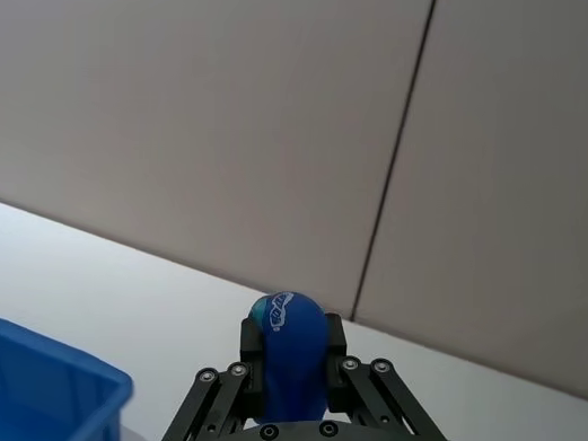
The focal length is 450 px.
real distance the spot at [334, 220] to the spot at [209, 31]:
23.9 centimetres
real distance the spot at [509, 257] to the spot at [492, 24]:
21.4 centimetres
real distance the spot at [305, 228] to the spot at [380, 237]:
8.4 centimetres
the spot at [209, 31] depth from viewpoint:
45.5 centimetres
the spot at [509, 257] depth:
43.6 centimetres
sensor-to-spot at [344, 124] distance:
44.5 centimetres
